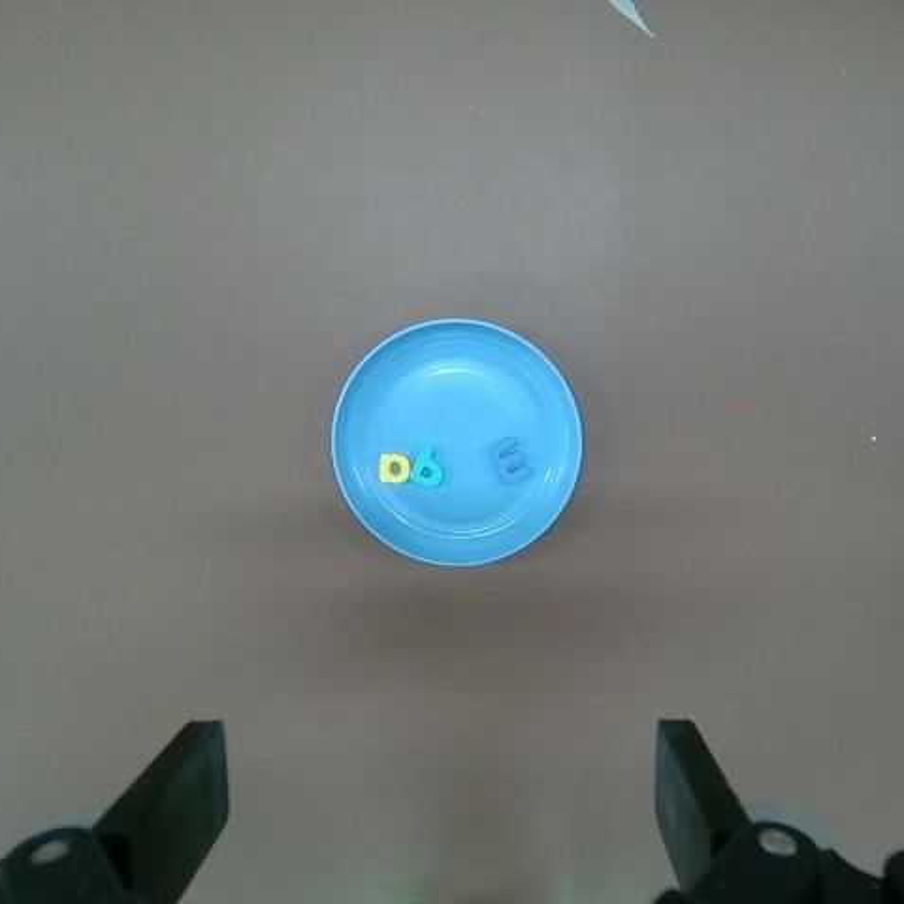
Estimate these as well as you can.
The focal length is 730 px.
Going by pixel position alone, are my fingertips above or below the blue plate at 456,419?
Below.
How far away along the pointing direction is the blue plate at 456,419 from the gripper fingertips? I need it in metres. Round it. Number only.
0.43
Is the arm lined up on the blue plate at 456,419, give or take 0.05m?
No.
